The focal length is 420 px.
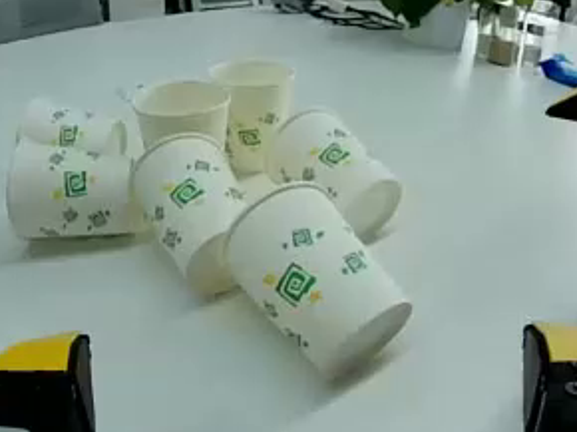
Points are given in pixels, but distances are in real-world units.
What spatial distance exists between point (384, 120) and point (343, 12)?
0.775 metres

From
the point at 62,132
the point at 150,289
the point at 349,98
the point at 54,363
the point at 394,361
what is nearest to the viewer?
the point at 54,363

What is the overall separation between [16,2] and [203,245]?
1459 millimetres

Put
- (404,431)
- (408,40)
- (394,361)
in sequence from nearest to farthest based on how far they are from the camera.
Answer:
1. (404,431)
2. (394,361)
3. (408,40)

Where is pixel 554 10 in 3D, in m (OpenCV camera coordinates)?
(1.501, -1.081, 1.798)

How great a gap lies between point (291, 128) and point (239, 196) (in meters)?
0.077

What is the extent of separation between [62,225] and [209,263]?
10.8 centimetres

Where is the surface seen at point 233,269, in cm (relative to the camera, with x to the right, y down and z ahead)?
(-2.9, 2.9, 22.0)

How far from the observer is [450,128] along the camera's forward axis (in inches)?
17.93

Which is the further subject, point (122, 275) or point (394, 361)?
point (122, 275)

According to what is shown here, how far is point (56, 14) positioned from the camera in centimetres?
120.7

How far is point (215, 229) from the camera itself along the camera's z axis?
0.222 m

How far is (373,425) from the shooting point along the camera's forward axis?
0.183m

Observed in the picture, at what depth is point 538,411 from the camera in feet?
0.239

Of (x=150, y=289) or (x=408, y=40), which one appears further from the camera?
(x=408, y=40)

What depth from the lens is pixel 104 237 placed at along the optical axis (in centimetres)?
28.7

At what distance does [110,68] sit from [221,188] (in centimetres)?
50.8

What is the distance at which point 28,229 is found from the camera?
243mm

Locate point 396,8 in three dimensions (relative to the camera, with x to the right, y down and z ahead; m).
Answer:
(0.217, -0.405, 0.741)

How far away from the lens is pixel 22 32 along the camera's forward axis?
3.772 ft

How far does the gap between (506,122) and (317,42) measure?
44.5cm

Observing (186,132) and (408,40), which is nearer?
(186,132)

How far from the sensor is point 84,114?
315mm
